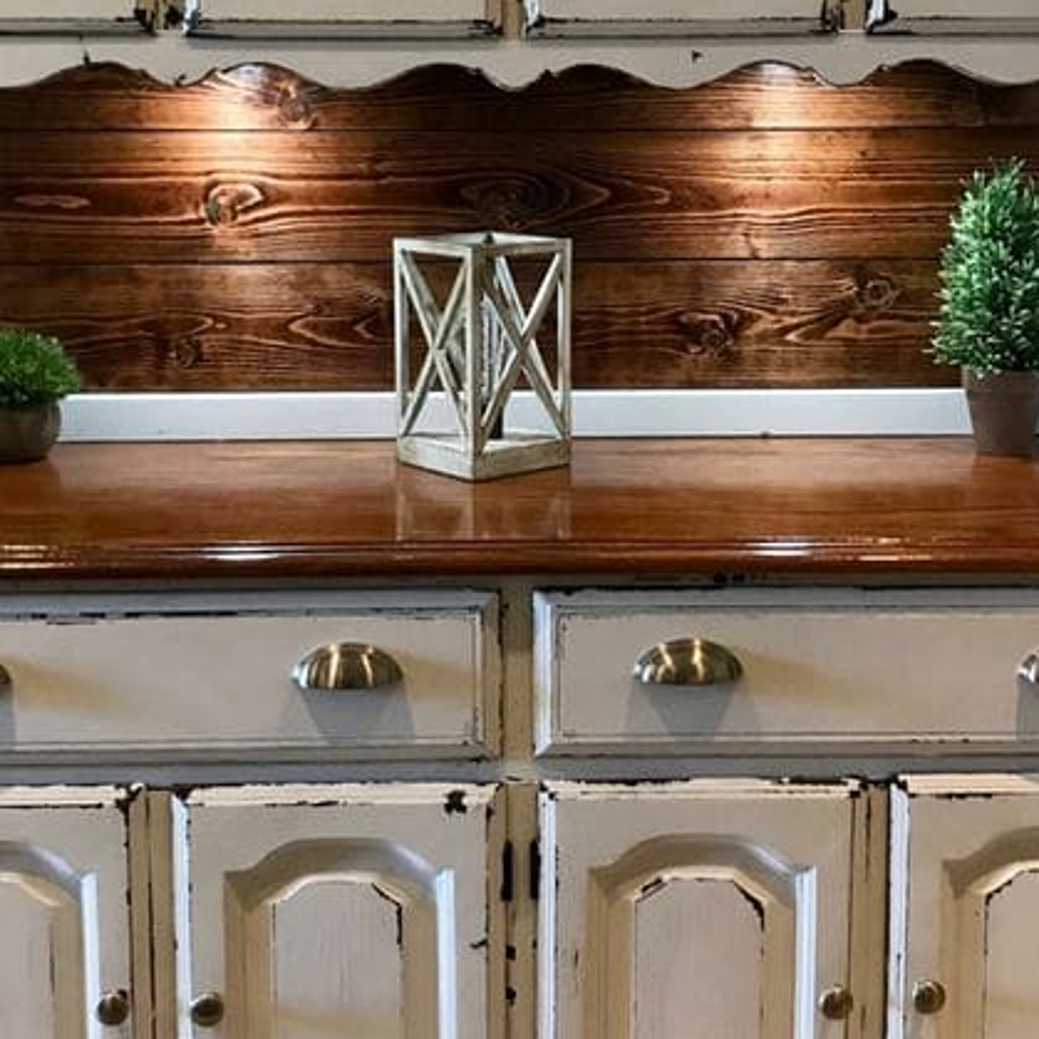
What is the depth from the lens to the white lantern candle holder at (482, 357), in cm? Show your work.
Edge pixels: (482, 233), (482, 480)
True size across the view ≈ 27.3 cm
Size in pixels = 480 - 233 = 247 px
Focal length ≈ 1780 px
Depth = focal length · true size / size in pixels = 1780 · 27.3 / 247 = 196.7 cm
